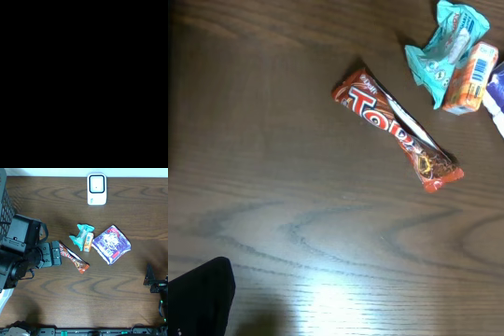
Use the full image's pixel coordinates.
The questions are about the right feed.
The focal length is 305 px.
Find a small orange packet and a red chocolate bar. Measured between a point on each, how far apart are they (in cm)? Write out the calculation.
Small orange packet: pixel (471, 77), depth ≈ 32.9 cm
Red chocolate bar: pixel (399, 131), depth ≈ 34.6 cm
Offset in the image plane ≈ 9.7 cm
Depth offset = 34.6 - 32.9 = 1.7 cm
Straight-line distance = √(offset in the image plane² + depth offset²) = √(9.7² + 1.7²) = 9.8 cm
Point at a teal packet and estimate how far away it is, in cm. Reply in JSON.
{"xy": [447, 50], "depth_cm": 33.7}
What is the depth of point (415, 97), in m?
0.376
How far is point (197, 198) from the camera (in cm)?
33.8
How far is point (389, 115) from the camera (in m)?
0.348
